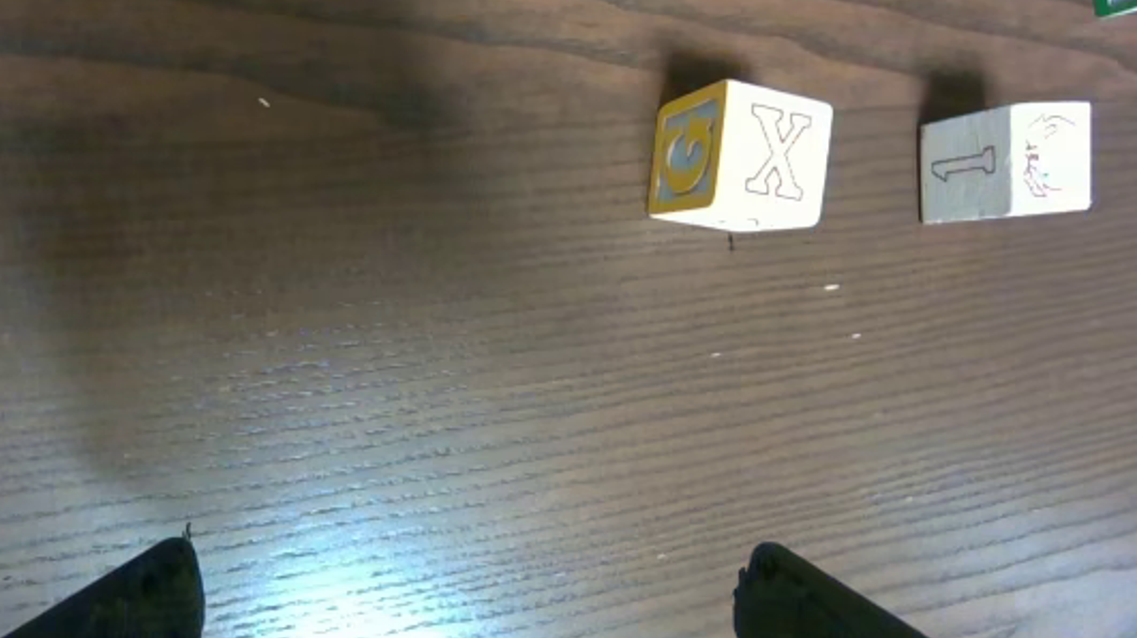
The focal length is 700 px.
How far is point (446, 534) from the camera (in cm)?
17.5
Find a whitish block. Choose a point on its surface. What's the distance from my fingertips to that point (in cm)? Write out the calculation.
Where the fingertips would meet: pixel (465, 579), depth ~ 9.5 cm
Whitish block: pixel (1003, 157), depth ~ 18.8 cm
Forward = object depth - fingertip depth = 18.8 - 9.5 = 9.3 cm
Right of the fingertips ~ 14.6 cm
Down from the fingertips ~ -8.2 cm
Distance = sqrt(forward**2 + right**2 + down**2) = sqrt(9.3**2 + 14.6**2 + (-8.2)**2) = 19.2 cm
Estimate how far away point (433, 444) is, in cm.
17.3
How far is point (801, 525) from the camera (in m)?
0.21
